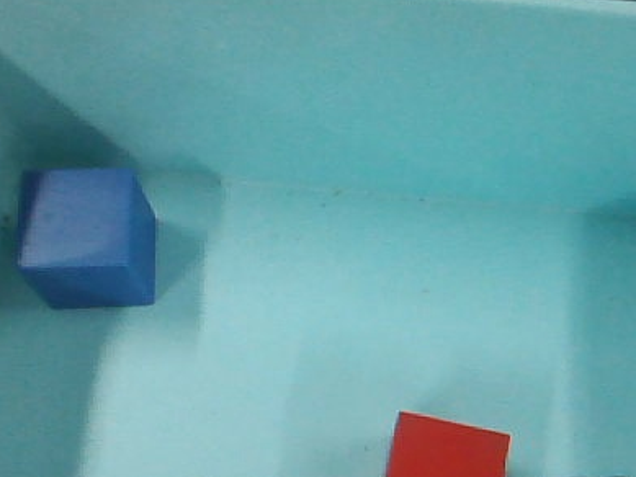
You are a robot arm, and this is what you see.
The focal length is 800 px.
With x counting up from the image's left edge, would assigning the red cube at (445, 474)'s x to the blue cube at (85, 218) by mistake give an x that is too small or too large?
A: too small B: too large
B
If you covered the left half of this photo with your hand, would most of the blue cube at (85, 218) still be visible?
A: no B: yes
A
